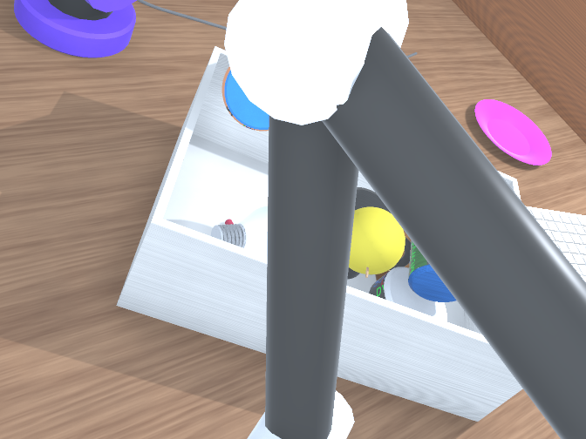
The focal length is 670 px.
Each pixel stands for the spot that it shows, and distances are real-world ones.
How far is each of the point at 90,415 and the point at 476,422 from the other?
382 millimetres

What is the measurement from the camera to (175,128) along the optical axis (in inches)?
30.78

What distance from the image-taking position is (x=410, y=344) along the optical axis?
1.973ft

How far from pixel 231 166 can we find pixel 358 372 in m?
0.280

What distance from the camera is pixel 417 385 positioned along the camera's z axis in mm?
648

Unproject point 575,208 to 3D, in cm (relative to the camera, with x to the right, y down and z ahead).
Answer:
(44.5, -1.7, 103.8)

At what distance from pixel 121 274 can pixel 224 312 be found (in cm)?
10.7

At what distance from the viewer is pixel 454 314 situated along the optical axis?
769 millimetres

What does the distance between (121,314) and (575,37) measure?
0.963 m

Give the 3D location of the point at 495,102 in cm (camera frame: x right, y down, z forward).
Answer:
(34.3, -19.8, 112.0)

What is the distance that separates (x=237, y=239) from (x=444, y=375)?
0.776 feet

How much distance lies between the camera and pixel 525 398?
733 millimetres

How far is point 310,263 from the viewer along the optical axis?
30.4 centimetres

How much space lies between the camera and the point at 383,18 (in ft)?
0.817

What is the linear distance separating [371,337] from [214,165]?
0.284m

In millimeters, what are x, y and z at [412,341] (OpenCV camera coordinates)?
(108, 110, 598)

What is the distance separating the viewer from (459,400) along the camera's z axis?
0.659 meters

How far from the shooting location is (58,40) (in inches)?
30.29
